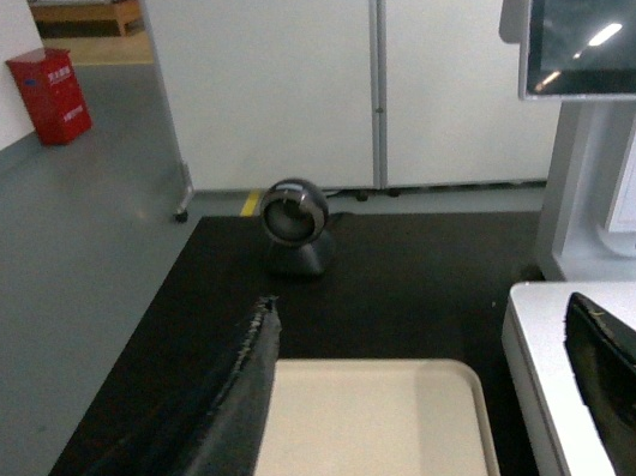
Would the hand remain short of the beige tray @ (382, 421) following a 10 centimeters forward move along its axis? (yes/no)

yes

